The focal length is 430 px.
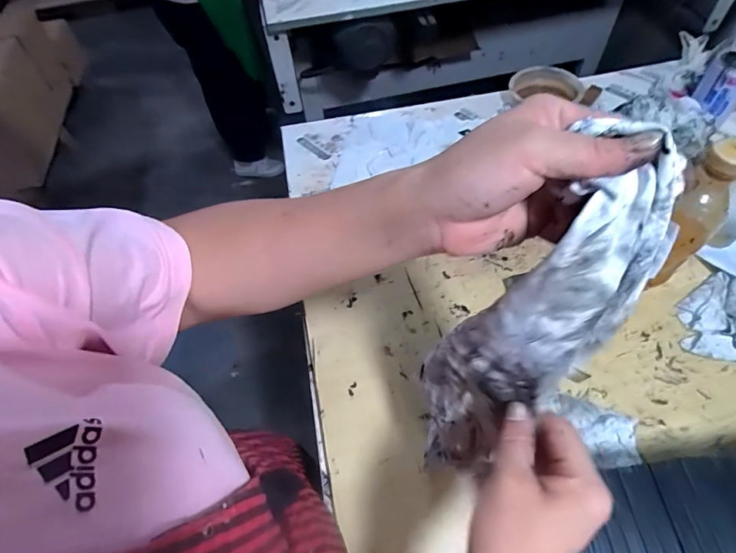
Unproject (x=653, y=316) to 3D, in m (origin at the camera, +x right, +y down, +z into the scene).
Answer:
(0.369, 0.052, 0.553)

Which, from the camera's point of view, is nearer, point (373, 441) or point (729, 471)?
point (729, 471)

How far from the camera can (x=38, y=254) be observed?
0.225 meters

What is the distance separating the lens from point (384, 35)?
1.237 metres

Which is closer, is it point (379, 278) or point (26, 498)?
point (26, 498)

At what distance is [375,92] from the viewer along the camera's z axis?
172.2 cm

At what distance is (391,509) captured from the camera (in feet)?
1.479

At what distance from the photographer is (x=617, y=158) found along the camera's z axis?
0.201 metres

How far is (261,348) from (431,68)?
120.6 cm

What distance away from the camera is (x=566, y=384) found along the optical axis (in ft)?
1.675

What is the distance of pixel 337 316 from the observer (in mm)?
581

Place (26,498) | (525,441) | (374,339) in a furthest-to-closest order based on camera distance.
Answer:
(374,339), (525,441), (26,498)

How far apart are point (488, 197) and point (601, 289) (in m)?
0.076

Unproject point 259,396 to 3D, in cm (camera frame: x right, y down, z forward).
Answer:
(-36.5, 40.2, 145.2)

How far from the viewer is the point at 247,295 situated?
31.4cm

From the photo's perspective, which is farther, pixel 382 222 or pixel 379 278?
pixel 379 278

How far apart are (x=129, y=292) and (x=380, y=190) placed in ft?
0.538

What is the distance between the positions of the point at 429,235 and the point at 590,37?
1864 millimetres

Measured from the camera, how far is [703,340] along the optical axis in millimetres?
517

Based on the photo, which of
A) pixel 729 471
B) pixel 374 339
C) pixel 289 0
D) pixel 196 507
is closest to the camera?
pixel 196 507

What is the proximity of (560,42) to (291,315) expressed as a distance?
4.745 feet

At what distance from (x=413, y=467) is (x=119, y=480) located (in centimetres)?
33.8

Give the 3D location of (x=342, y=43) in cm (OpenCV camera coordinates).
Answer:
(-7.2, -65.7, 124.2)
